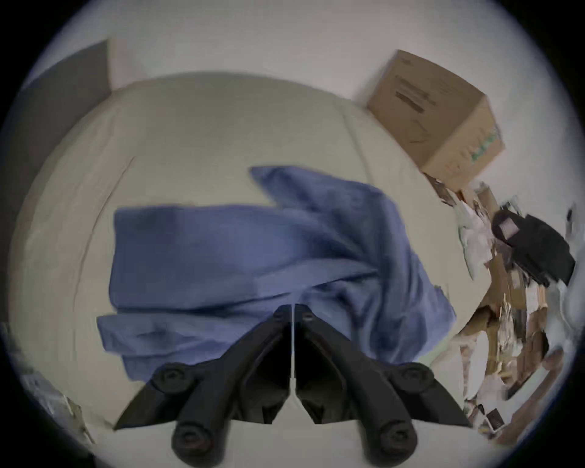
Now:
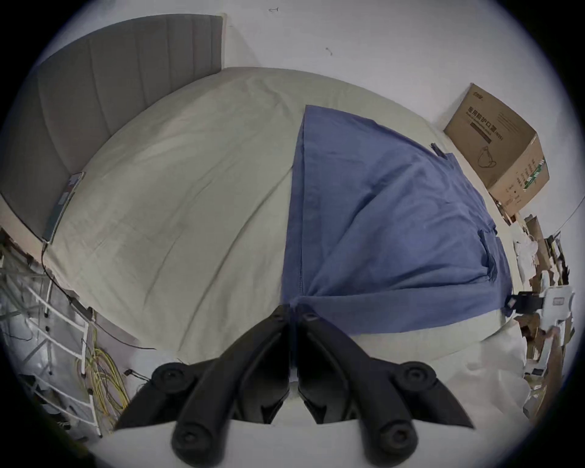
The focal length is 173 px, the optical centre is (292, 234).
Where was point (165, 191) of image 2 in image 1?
out of view
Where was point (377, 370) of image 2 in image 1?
on the gripper
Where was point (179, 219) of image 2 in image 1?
out of view
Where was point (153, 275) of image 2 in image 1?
out of view
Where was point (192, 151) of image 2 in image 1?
out of view
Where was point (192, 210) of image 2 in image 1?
out of view
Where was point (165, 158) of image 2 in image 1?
out of view
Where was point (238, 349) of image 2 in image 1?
on the gripper
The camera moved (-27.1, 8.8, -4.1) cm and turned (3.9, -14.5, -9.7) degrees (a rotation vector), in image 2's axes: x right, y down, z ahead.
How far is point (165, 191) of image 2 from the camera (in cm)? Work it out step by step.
Same point in image 1: out of view, so can't triangulate
Estimated depth: about 17.5 cm
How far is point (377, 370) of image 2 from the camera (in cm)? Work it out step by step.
Same point in image 1: it moves with the camera, so can't triangulate
Estimated depth: about 4.6 cm
